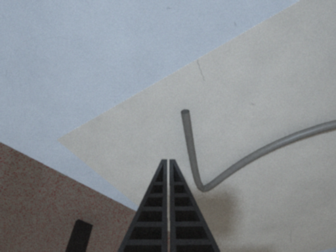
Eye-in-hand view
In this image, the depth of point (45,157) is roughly 161 mm.
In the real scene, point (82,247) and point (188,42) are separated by 1966 mm, point to point.
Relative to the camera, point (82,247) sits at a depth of 1660 mm.
